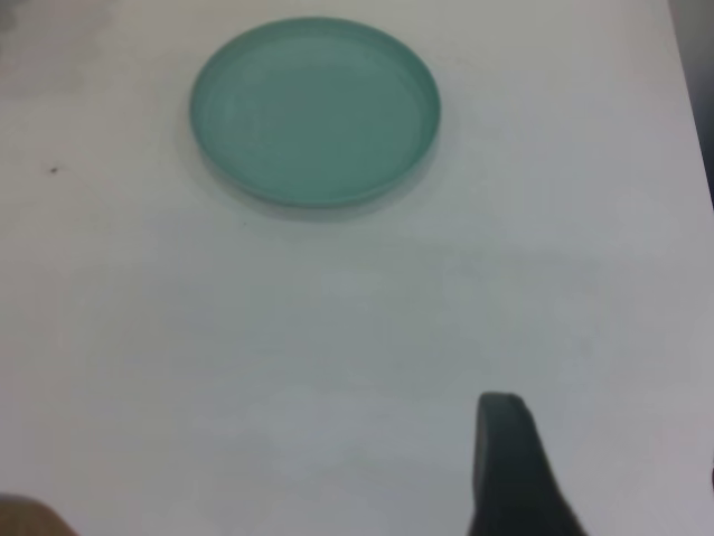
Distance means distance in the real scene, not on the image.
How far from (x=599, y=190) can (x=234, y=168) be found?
29.1 centimetres

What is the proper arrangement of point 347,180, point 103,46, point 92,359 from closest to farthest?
1. point 92,359
2. point 347,180
3. point 103,46

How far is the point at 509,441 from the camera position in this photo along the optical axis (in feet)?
0.341

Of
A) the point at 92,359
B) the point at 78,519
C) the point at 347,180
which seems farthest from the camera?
the point at 347,180

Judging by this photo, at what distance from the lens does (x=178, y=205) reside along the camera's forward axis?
52.7 cm

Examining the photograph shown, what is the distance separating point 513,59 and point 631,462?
14.38 inches

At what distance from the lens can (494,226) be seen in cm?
52.9

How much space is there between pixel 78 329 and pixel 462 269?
0.276 m

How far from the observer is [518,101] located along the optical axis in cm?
59.7

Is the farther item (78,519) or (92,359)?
(92,359)

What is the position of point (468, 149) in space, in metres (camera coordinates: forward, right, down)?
(0.567, 0.092, -0.099)

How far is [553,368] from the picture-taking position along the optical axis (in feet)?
1.540

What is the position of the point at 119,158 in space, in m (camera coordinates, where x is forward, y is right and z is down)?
(0.546, -0.190, -0.088)

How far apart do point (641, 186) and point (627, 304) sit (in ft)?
0.373

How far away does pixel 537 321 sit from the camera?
488 mm

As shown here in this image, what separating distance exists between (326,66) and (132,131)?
0.174 m

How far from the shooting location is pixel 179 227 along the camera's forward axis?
0.517 meters

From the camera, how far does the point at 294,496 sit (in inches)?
16.54

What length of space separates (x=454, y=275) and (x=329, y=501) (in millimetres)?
186

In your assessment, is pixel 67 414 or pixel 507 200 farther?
pixel 507 200

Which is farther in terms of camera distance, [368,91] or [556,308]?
[368,91]

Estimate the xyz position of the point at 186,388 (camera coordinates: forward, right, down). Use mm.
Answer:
(453, -114, 81)

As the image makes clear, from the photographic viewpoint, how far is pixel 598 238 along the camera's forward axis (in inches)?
20.70
